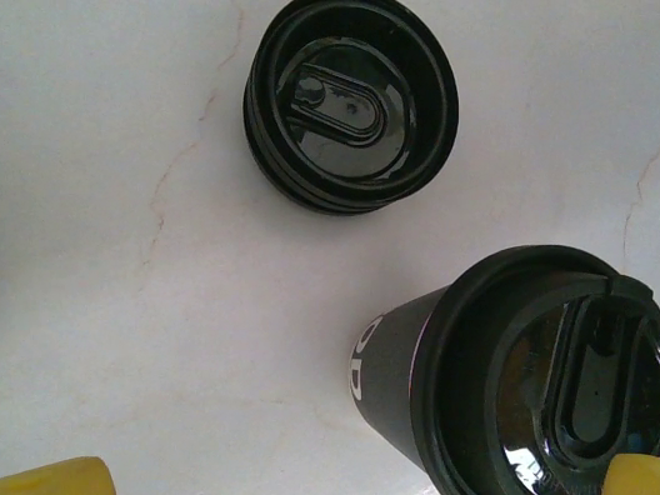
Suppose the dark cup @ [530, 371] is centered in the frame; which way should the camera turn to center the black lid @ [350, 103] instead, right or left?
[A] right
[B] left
[B]
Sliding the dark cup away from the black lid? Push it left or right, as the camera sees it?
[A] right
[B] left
[A]
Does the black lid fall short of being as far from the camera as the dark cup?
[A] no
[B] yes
[A]
